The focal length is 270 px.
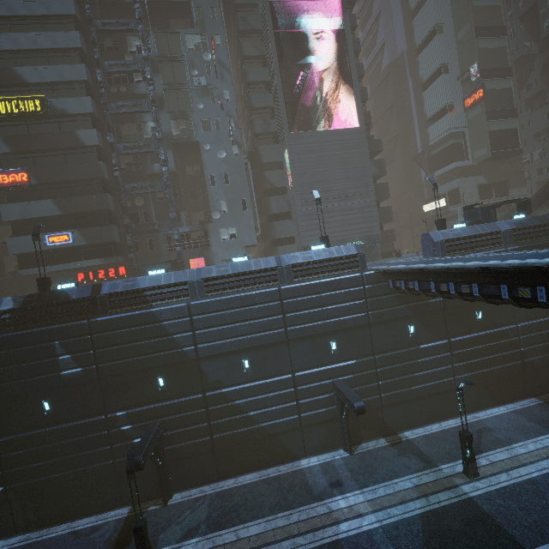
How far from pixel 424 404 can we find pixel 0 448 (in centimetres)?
2744

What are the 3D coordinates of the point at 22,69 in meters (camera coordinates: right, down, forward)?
(-22.61, -18.38, 24.66)

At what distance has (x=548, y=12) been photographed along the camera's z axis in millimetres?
42031

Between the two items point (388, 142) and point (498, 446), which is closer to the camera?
point (498, 446)

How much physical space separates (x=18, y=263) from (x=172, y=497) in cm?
2383

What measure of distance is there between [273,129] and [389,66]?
3859 centimetres

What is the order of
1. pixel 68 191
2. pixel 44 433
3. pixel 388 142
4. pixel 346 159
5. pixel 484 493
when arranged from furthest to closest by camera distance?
pixel 388 142 → pixel 346 159 → pixel 68 191 → pixel 44 433 → pixel 484 493

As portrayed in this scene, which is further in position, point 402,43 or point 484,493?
point 402,43

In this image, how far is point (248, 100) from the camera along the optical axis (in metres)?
32.3

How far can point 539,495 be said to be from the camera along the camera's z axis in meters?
13.7

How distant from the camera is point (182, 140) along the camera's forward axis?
29609 mm

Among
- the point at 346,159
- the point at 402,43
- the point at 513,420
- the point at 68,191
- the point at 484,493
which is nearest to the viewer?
the point at 484,493

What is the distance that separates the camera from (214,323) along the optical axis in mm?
17812

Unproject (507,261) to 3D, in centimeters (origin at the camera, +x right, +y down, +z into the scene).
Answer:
(927, -53, 1093)

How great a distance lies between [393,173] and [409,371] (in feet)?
162

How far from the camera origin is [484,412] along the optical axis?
20750 mm

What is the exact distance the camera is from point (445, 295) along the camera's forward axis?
14.6 meters

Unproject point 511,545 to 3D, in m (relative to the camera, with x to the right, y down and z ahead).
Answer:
(10.15, 11.58, 11.75)

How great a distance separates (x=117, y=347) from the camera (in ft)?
55.6

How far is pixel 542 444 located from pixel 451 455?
17.9 ft

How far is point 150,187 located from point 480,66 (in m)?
49.3

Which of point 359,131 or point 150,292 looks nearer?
point 150,292

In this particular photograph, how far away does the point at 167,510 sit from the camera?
16375 mm
